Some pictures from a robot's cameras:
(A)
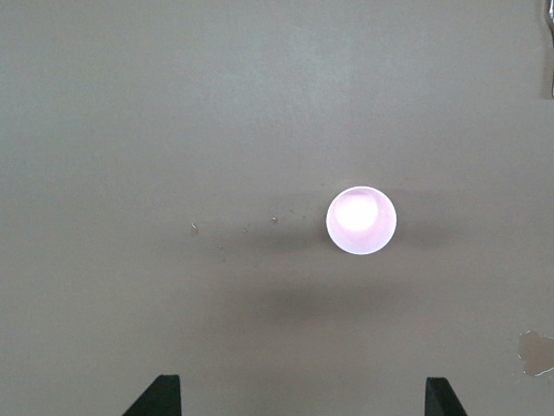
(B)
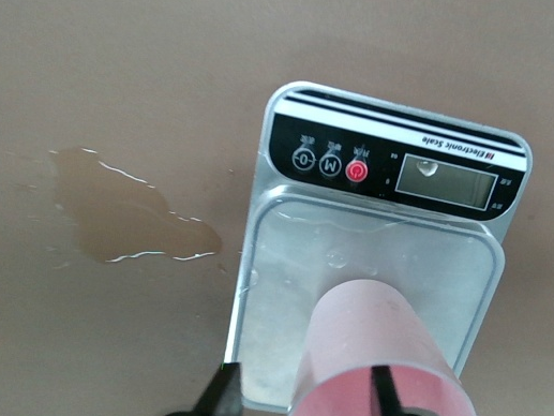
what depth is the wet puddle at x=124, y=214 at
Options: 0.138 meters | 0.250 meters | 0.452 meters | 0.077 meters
0.250 meters

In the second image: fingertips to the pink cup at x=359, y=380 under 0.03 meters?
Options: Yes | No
No

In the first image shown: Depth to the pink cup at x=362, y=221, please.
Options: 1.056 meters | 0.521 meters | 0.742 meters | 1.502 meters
0.521 meters

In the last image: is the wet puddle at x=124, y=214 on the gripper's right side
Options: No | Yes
No

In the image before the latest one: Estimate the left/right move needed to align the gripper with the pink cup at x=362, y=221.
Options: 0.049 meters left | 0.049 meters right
0.049 meters right

